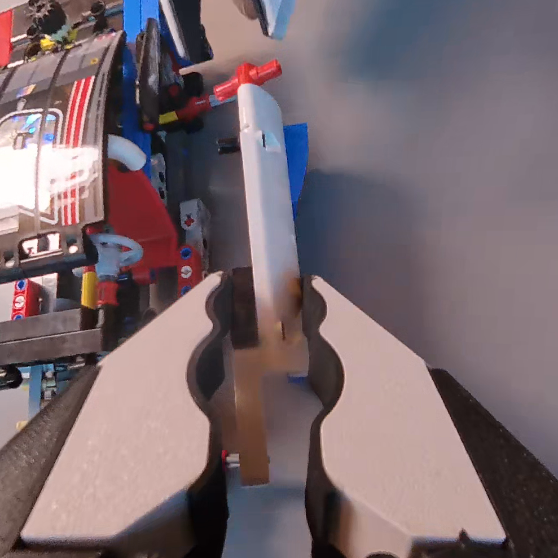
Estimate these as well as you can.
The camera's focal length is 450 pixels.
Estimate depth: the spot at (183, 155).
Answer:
22.2 cm.
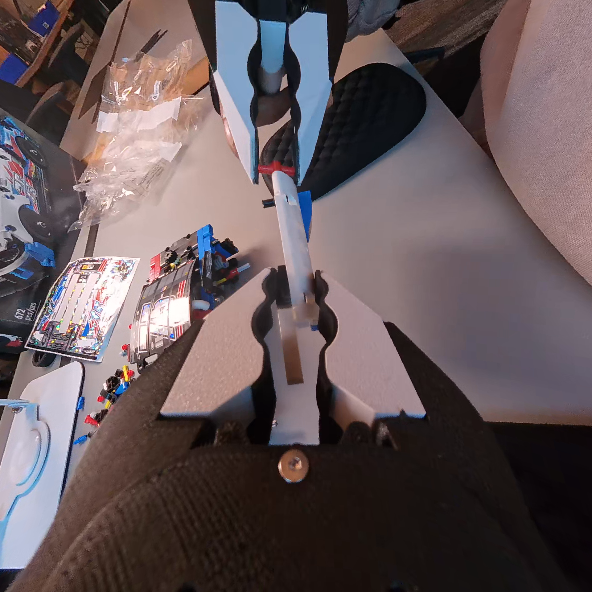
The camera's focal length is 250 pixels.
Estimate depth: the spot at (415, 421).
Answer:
6.2 cm.
